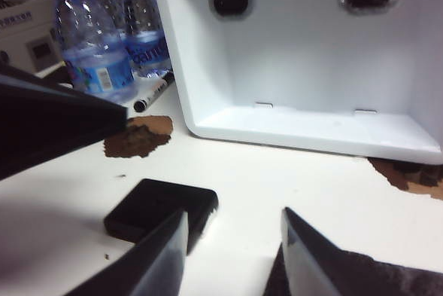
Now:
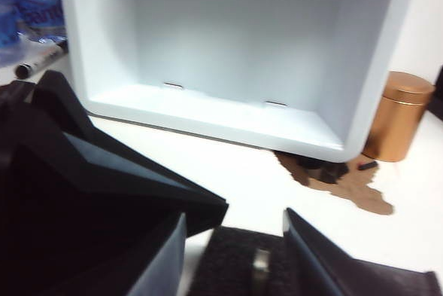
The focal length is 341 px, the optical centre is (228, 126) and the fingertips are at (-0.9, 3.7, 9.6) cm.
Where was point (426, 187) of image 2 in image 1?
out of view
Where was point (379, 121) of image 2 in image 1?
out of view
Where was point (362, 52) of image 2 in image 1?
out of view
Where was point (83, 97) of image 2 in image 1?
[190, 123]
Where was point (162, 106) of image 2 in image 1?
[256, 125]
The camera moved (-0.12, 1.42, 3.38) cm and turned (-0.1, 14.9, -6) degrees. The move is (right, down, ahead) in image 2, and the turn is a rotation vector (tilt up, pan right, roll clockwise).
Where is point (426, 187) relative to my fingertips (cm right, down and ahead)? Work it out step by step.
Match in image 1: out of view, so can't triangulate
Depth: about 26.7 cm
Right of the camera = (x - centre x) * depth / focal length = (426 - 228) * 26.7 / 341 = 15.5 cm
Down from the camera = (y - centre y) * depth / focal length = (187 - 126) * 26.7 / 341 = 4.8 cm
Offset = (right, down, depth) - fingertips = (15.5, 4.8, 26.7) - (-0.9, 3.7, 9.6) = (16.4, 1.1, 17.1) cm
Between the fingers? no
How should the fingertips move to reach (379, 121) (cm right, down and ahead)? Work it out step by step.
Match in image 1: out of view, so can't triangulate
Depth: about 28.0 cm
Right of the camera = (x - centre x) * depth / focal length = (379 - 228) * 28.0 / 341 = 12.4 cm
Down from the camera = (y - centre y) * depth / focal length = (121 - 126) * 28.0 / 341 = -0.4 cm
Offset = (right, down, depth) - fingertips = (12.4, -0.4, 28.0) - (-0.9, 3.7, 9.6) = (13.3, -4.1, 18.4) cm
Between the fingers? no
